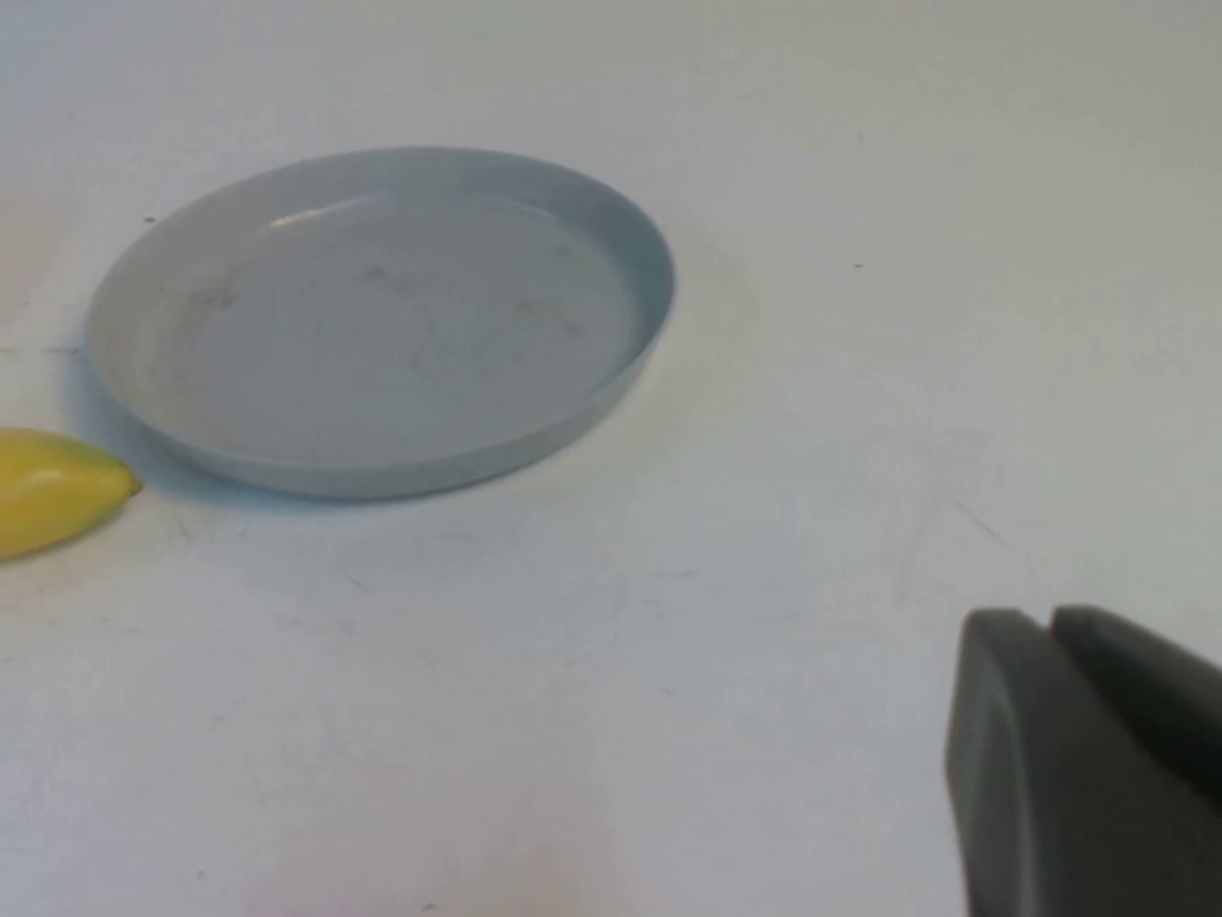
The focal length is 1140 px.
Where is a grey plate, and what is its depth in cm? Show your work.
Location: (384, 316)
Opposite edges: (84, 345), (672, 303)
Size in the image = sqrt((672 - 84)^2 + (345 - 303)^2) = 589 px
Actual size: about 18.2 cm
Distance from the camera = focal length * actual size / size in the image = 1140 * 18.2 / 589 = 35.2 cm
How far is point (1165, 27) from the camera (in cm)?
56.0
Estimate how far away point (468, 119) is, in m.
0.493
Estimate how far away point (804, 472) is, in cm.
32.7
